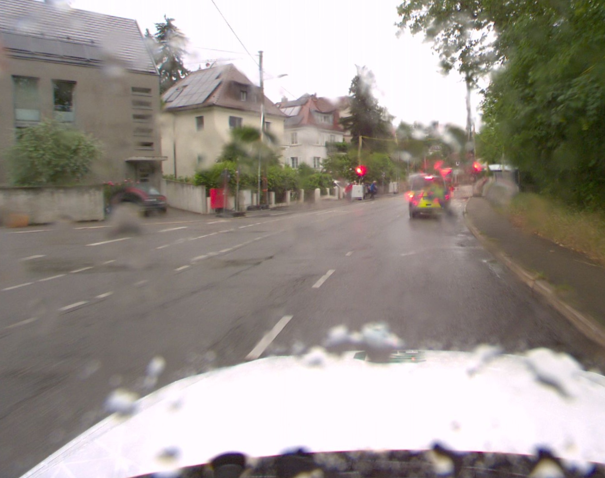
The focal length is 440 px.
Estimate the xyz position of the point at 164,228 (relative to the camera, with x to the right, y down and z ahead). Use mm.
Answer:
(-4648, -436, 16581)

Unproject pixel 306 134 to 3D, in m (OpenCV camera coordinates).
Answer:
(0.72, -12.68, 53.21)

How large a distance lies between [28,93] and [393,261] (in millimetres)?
25017

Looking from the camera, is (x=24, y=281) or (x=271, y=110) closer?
(x=24, y=281)

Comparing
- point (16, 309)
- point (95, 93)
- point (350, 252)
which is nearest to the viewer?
point (16, 309)

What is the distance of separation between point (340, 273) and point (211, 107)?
31995mm

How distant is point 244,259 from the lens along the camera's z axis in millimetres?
9930

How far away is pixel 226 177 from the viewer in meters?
21.3

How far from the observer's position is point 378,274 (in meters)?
7.43

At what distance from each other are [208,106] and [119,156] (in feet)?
35.3

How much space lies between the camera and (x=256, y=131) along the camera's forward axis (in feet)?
133

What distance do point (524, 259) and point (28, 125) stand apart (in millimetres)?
22798

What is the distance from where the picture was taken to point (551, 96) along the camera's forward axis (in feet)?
24.6

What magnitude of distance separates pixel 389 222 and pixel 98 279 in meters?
11.9

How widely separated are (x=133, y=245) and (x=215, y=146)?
25946 mm

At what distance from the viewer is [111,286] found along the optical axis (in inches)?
305

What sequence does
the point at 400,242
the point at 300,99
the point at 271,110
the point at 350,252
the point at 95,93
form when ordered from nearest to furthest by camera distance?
1. the point at 350,252
2. the point at 400,242
3. the point at 95,93
4. the point at 271,110
5. the point at 300,99

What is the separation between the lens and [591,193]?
10689 mm

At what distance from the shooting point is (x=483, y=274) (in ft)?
23.2

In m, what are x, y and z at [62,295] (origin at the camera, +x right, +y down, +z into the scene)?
(-3.42, 0.76, 7.35)

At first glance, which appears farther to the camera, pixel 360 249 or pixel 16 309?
pixel 360 249

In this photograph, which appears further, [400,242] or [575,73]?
[400,242]

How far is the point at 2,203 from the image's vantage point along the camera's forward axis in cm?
1855
